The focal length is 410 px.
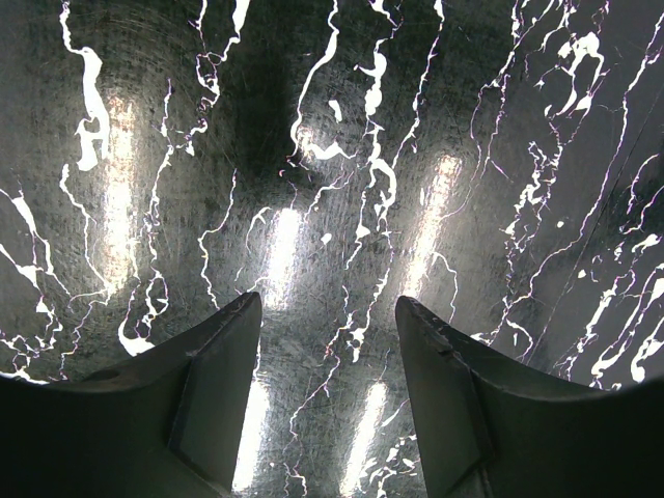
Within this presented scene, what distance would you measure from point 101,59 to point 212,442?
0.164 m

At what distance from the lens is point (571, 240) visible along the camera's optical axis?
0.879 feet

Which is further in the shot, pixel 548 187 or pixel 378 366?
pixel 378 366

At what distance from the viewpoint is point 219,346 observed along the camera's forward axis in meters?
0.095

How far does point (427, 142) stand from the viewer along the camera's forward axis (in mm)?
218

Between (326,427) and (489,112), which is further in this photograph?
(326,427)

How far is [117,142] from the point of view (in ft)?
0.603

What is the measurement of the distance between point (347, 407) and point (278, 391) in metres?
0.052

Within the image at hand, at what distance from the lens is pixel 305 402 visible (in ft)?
0.890

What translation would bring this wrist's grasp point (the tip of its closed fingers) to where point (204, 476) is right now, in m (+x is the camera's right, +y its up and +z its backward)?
(-0.026, -0.030, 0.062)

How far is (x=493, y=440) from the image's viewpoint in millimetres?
64

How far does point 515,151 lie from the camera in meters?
0.232

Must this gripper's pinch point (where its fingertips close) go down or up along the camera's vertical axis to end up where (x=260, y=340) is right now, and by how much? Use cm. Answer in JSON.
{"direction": "down", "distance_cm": 3.4}

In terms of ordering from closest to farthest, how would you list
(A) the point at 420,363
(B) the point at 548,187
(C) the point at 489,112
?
(A) the point at 420,363 → (C) the point at 489,112 → (B) the point at 548,187

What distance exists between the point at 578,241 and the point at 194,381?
0.273 meters

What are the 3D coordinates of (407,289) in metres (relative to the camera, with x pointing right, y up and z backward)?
(0.046, -0.023, -0.253)

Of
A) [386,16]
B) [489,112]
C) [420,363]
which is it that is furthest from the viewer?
[489,112]

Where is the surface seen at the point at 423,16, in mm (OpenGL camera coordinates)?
(43, 113, -192)

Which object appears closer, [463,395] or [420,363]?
[463,395]

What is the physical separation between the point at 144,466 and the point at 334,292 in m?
0.182

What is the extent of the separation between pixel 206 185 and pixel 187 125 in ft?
0.097

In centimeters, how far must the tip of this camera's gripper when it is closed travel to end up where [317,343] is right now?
11.2

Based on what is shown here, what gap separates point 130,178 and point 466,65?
17.6cm

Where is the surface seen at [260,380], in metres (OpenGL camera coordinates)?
(-0.046, -0.081, -0.256)

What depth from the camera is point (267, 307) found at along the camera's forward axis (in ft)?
0.773

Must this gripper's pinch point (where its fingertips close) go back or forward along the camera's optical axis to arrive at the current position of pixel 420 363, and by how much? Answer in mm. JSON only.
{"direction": "back", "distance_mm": 35}

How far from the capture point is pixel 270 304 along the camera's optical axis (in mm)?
235
